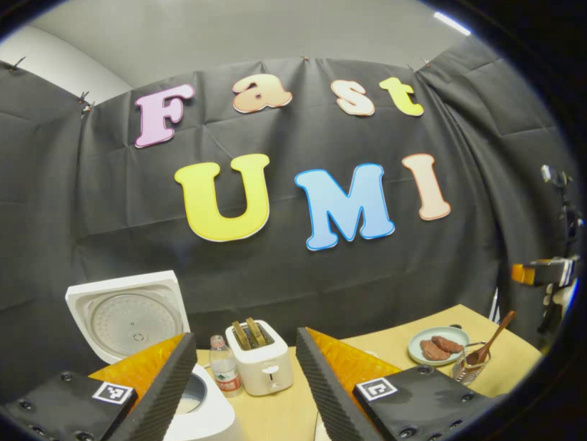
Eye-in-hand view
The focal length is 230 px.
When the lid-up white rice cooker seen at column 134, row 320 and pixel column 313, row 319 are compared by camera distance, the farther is pixel column 313, row 319.
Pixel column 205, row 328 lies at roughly 76.8cm from the camera.
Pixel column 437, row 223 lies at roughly 88.6cm from the camera.
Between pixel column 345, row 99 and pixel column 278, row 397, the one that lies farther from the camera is pixel column 345, row 99.
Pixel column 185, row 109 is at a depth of 82.2cm.
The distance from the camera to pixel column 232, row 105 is 84.5cm.
